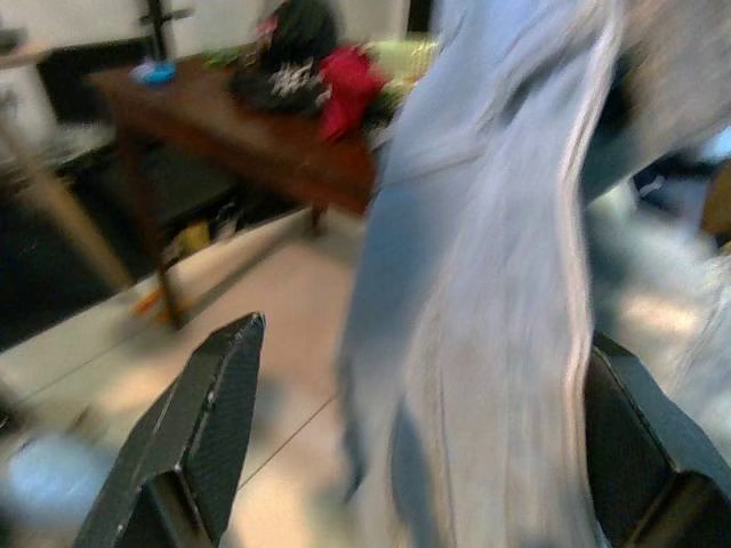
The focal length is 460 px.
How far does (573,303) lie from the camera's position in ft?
0.28

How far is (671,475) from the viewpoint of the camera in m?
0.07

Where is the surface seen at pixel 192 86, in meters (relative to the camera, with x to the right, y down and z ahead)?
(-0.334, -0.346, 0.876)

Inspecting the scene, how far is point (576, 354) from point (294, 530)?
901 mm

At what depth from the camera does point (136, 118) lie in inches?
34.27

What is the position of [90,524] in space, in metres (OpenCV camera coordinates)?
(-0.039, 0.036, 0.064)

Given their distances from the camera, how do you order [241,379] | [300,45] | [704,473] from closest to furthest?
[704,473]
[241,379]
[300,45]

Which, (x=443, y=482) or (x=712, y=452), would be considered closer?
(x=712, y=452)

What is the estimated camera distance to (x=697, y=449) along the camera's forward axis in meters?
0.07

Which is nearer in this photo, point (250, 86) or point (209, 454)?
point (209, 454)

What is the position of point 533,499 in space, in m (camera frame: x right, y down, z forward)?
(0.031, 0.043, 0.085)

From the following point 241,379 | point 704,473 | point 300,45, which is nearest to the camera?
point 704,473

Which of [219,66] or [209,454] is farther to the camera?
[219,66]

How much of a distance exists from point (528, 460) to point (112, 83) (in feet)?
3.34

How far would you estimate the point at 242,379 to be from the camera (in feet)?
0.31

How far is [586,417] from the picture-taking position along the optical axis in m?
0.08

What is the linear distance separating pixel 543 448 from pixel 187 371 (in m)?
0.07

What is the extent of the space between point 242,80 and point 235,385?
0.85 metres

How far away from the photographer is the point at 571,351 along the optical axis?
84 millimetres

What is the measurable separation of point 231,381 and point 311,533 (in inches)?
34.72

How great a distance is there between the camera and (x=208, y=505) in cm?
7.4

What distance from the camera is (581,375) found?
8.3 cm

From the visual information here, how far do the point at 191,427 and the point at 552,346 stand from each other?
2.54 inches
